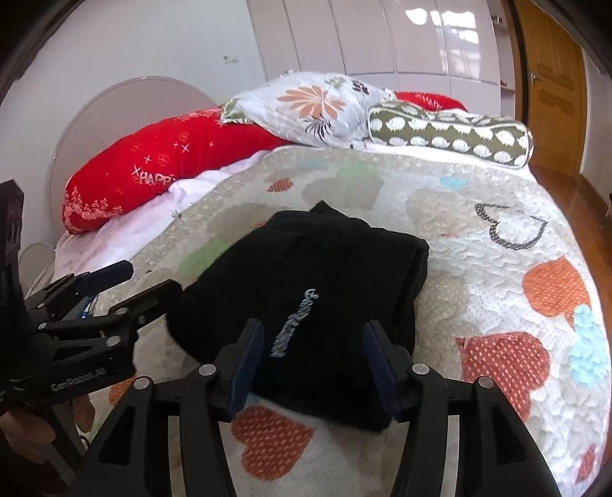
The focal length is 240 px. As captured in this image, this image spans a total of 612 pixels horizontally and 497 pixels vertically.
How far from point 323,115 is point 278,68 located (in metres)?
1.977

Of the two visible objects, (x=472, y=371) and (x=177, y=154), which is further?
(x=177, y=154)

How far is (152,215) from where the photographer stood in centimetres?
53.2

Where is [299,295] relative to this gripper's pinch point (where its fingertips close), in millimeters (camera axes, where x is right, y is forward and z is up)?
(-10, 49, 12)

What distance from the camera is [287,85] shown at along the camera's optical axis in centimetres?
55.9

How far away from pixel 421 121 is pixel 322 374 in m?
0.539

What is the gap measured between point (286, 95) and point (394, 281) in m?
0.624

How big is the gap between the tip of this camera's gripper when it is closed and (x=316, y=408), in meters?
0.057

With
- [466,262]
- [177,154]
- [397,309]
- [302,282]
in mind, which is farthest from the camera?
[177,154]

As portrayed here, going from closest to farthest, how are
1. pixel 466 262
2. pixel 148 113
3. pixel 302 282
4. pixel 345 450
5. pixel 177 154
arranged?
pixel 345 450 < pixel 302 282 < pixel 466 262 < pixel 177 154 < pixel 148 113

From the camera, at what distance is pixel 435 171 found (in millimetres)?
373

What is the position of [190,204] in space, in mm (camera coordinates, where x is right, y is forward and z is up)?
(-281, 480, 137)

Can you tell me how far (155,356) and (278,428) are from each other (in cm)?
15.9

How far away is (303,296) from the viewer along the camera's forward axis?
0.178 meters

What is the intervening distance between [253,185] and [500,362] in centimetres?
46.8

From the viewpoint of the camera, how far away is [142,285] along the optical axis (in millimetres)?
297

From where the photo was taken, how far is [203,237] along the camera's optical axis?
35.6 cm

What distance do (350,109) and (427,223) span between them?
0.501m

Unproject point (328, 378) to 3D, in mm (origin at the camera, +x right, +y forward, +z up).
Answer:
(10, 130, -69)

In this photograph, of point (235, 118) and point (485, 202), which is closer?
point (485, 202)

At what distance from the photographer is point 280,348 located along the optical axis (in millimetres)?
138

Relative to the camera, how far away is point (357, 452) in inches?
4.59

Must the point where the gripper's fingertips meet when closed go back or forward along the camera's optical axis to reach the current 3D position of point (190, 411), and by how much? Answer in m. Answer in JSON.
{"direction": "back", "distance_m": 0.076}

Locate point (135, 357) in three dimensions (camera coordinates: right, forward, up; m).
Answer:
(-0.206, 0.201, -0.109)

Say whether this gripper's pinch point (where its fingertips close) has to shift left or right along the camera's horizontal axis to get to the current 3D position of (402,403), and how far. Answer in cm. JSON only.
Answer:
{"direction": "right", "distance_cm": 2.9}

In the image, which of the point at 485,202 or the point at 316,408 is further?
the point at 485,202

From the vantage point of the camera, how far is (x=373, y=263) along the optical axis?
182mm
